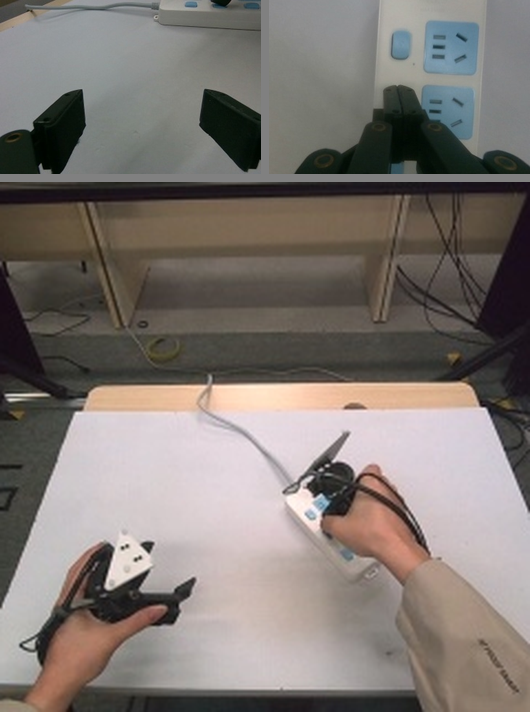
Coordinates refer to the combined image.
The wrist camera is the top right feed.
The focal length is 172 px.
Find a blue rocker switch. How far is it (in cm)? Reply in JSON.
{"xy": [401, 44], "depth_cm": 11.1}
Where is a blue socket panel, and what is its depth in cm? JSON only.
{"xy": [447, 112], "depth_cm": 11.1}
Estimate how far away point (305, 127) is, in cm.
14.7
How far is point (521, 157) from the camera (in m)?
0.140
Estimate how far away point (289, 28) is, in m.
0.145
